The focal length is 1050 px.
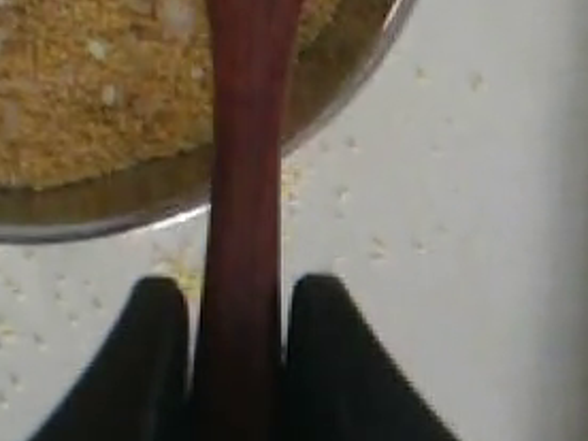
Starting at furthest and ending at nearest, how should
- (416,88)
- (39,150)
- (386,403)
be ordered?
(416,88), (39,150), (386,403)

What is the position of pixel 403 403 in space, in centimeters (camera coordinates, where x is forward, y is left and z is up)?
(9.5, -0.9, -1.6)

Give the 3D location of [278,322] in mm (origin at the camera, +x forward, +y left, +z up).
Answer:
(104, 2, -10)

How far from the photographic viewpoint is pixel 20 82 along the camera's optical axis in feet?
0.579

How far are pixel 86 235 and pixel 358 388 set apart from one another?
7.9cm

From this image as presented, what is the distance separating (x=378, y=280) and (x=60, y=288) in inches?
2.97

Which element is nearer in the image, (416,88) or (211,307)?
(211,307)

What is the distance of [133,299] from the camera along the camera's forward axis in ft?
0.369

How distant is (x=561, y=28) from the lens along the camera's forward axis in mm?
263

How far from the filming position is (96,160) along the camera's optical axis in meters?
0.182

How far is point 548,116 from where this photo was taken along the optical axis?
0.266 m

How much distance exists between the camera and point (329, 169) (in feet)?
0.812

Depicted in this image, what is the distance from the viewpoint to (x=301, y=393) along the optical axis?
0.101m

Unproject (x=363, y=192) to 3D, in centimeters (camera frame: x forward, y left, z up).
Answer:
(25.2, -1.6, 0.7)

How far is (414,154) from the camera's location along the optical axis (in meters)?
0.254

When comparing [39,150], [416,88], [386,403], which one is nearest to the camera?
[386,403]

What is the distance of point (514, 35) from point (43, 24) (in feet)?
0.414

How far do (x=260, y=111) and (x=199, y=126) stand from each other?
0.080 m

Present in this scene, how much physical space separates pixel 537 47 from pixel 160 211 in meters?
0.131

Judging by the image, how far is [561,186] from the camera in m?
0.270

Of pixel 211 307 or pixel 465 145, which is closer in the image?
pixel 211 307

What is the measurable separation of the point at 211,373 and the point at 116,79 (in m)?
0.092
